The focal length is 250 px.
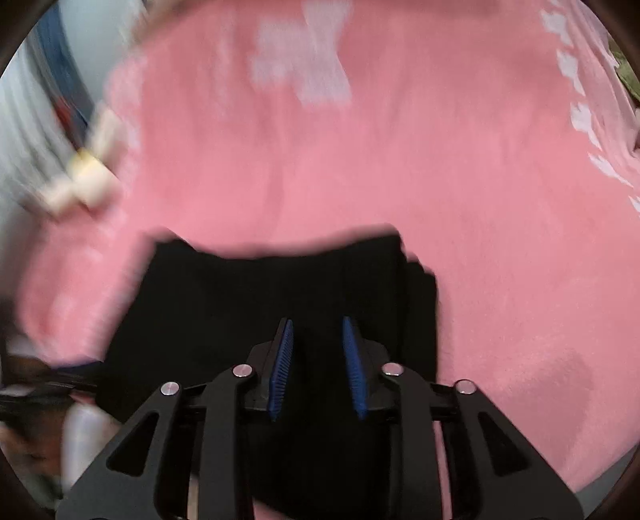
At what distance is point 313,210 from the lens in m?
0.295

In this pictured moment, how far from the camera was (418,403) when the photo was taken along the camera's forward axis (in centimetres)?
6.1

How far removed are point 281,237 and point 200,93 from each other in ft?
1.460

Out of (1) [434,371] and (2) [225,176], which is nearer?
(1) [434,371]

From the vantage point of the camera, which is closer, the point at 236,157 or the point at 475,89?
the point at 475,89

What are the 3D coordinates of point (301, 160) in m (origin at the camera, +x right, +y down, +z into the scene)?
(-0.028, -0.166, 0.387)

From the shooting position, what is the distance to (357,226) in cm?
23.8

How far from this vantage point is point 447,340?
5.47 inches

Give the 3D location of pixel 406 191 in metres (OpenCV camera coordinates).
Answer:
(0.094, -0.075, 0.248)

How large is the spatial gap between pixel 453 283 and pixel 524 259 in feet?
0.227

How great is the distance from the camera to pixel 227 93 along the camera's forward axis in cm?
41.7

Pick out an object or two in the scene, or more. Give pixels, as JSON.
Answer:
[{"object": "pants", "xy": [260, 296]}]

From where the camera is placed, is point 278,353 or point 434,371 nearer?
point 278,353

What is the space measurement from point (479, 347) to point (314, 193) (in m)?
0.265

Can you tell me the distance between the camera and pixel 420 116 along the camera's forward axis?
1.008ft

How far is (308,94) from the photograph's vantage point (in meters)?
0.383

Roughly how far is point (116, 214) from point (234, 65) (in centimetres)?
53.7

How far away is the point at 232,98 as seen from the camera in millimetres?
417
